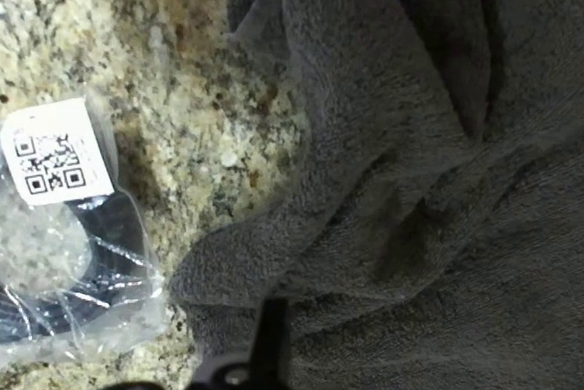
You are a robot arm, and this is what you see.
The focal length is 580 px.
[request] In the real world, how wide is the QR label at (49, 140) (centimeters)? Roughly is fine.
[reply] In reality, the QR label at (49, 140) is 5 cm wide.
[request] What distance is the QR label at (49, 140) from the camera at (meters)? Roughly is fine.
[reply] The z-distance from the camera to the QR label at (49, 140) is 0.30 m.
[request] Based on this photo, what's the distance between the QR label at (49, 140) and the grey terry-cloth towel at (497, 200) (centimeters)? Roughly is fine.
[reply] The distance from the QR label at (49, 140) to the grey terry-cloth towel at (497, 200) is 24 cm.
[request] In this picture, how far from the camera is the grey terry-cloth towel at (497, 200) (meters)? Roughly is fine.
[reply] The distance between the lens and the grey terry-cloth towel at (497, 200) is 0.31 m.
